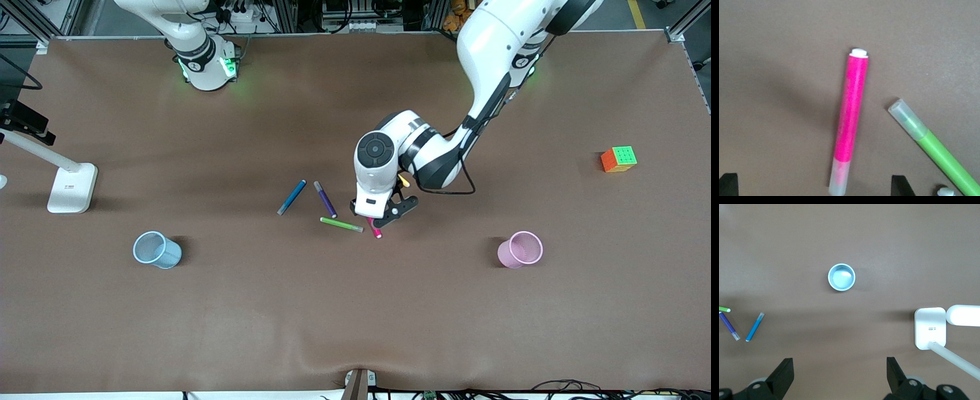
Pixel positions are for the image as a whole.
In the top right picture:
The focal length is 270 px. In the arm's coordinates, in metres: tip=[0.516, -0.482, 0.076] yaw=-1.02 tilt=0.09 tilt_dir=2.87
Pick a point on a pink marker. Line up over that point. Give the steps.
Pink marker: at (850, 121)
Spot straight below the gripper: (826, 146)
Gap right in the picture ≈ 0.022 m
Gap up in the picture ≈ 0.026 m
Picture right, in the arm's axes = (cos(yaw), sin(yaw)) = (cos(-1.02), sin(-1.02)) = (0.523, -0.852)
Picture up, in the arm's axes = (-sin(yaw), cos(yaw)) = (0.852, 0.523)
Move = gap right × picture right + gap up × picture up = 0.022 × (0.523, -0.852) + 0.026 × (0.852, 0.523) = (0.034, -0.005) m
New position = tip + move = (0.516, -0.482) + (0.034, -0.005) = (0.550, -0.487) m
Length of the move = √(0.034² + (-0.005)²) = 0.034 m
Lined up before moving (within 0.02 m)? 0.034 ≥ 0.02, so no
